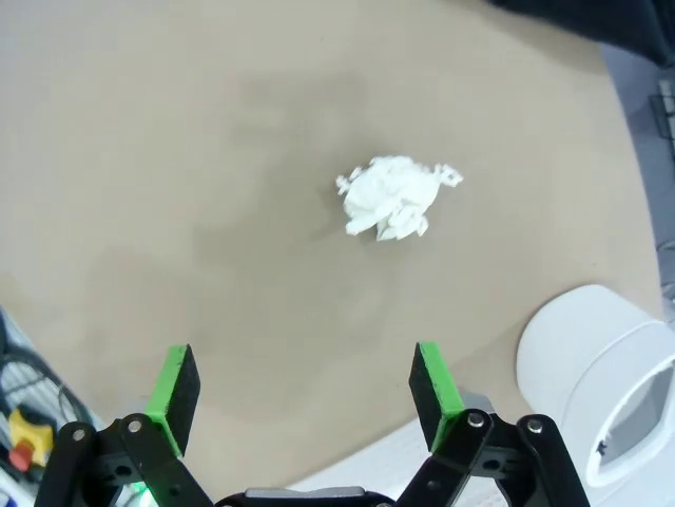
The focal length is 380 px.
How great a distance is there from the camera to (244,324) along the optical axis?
29.8cm

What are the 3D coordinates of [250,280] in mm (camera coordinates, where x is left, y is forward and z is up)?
(66, 286, -13)

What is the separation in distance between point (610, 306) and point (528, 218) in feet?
0.358

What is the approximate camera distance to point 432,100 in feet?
0.840

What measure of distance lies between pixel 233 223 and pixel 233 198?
0.061 feet

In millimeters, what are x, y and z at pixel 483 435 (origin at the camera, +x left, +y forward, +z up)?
(-38, 89, -45)

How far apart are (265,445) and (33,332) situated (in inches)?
9.97

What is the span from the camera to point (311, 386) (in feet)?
1.059

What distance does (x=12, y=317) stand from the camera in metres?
0.272

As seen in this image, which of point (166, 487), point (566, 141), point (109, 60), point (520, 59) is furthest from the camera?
point (566, 141)

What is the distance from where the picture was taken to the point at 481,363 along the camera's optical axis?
0.336 meters

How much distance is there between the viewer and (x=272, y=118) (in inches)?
9.84

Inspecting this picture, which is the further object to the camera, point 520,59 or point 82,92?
point 520,59

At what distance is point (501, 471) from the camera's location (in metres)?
0.090

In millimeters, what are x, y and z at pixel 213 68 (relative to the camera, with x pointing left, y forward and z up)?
(86, 233, 135)

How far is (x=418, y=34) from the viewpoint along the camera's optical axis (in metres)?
0.238

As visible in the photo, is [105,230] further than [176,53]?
Yes

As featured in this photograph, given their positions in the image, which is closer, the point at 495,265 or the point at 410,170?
the point at 410,170

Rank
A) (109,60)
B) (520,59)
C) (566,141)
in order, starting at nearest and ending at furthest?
(109,60) → (520,59) → (566,141)

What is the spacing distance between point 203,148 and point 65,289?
0.174 meters

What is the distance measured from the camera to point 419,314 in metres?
0.311

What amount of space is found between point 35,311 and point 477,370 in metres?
0.418

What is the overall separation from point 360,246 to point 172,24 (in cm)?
21.7
